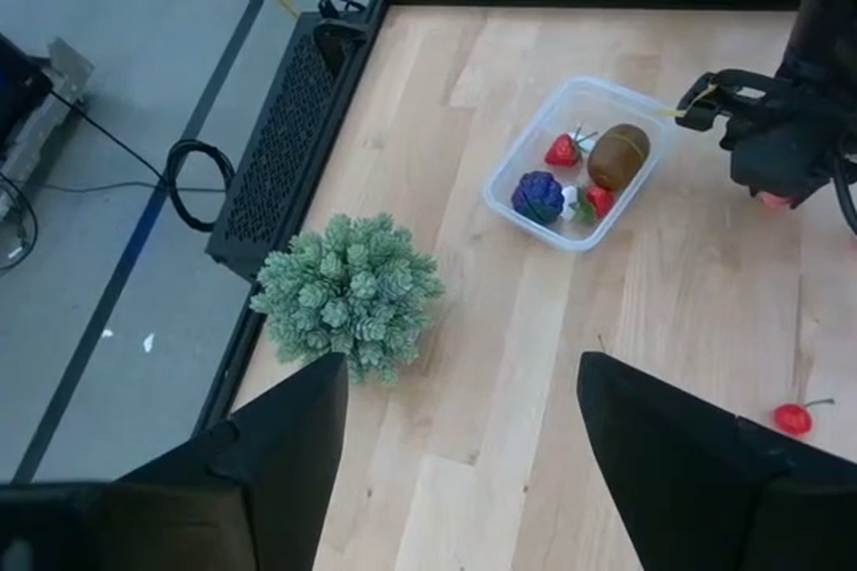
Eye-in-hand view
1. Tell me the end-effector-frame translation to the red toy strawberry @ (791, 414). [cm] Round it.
right: 28 centimeters, down: 17 centimeters, forward: 24 centimeters
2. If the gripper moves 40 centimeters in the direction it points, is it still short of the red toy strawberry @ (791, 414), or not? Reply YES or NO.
NO
